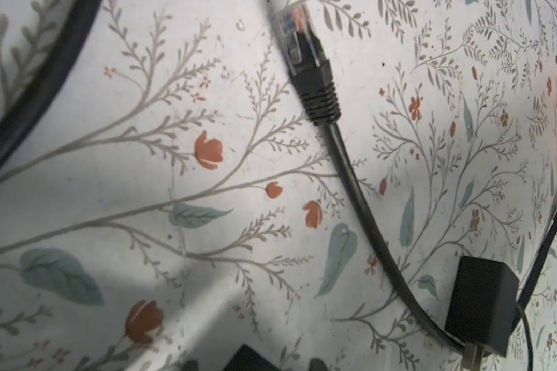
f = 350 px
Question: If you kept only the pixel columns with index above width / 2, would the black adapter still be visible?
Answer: yes

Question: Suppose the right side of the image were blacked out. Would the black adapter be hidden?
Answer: yes

